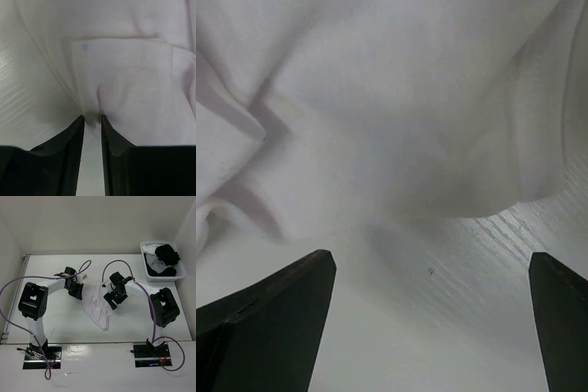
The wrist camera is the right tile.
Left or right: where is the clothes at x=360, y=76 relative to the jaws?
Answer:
left
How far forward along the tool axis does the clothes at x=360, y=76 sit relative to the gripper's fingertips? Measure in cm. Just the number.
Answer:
4.0
